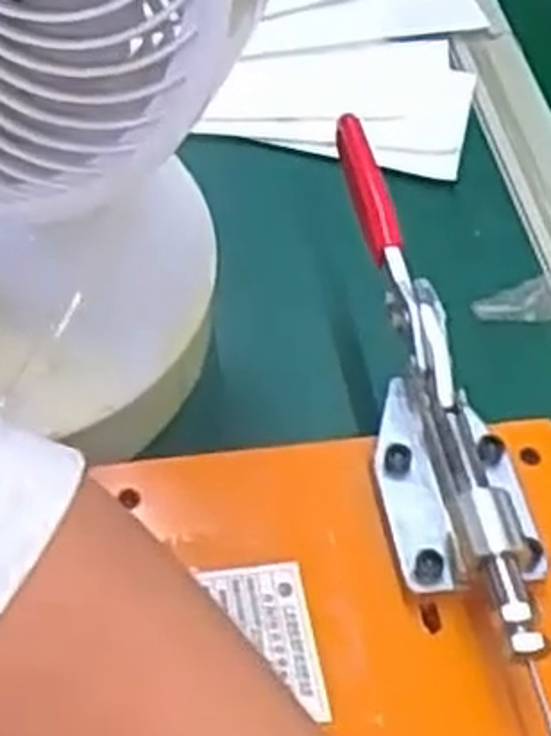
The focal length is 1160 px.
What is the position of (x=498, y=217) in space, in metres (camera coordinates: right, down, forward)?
(0.114, -0.078, 0.605)

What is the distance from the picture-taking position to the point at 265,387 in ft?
1.866

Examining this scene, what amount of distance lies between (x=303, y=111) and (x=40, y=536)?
1.273ft

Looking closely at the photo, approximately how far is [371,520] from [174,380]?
0.134 m

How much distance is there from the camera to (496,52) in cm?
68.5

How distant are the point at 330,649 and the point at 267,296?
0.220m

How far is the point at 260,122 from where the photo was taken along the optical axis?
0.628m

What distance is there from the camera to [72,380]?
471mm

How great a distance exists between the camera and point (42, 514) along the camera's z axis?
30.4cm

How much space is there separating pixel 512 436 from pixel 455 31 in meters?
0.327

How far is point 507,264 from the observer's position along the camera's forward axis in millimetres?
588

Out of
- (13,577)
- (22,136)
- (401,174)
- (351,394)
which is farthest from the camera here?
(401,174)

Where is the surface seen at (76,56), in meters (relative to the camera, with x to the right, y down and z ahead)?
(-0.064, -0.100, 0.361)

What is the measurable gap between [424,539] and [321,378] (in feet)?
0.553

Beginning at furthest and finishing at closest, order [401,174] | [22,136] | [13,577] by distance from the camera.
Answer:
[401,174], [22,136], [13,577]

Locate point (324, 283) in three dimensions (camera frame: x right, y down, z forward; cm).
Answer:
(2.4, -4.2, 57.7)

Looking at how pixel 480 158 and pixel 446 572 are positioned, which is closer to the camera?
pixel 446 572

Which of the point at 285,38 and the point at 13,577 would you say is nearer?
the point at 13,577

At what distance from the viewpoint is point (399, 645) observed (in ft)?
1.322

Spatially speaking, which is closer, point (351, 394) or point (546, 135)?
point (351, 394)

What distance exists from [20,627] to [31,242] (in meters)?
0.247

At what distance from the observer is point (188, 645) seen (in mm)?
294

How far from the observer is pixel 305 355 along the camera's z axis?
0.571m
